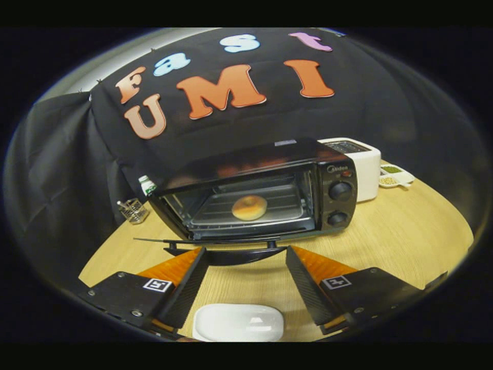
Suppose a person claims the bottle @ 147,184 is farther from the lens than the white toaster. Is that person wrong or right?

right

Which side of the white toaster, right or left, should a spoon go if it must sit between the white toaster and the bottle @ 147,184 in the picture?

left

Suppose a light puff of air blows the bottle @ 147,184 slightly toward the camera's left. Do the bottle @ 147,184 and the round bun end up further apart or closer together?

further apart

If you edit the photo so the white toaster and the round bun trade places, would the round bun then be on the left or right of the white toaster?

right

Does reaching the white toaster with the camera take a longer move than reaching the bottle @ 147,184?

no

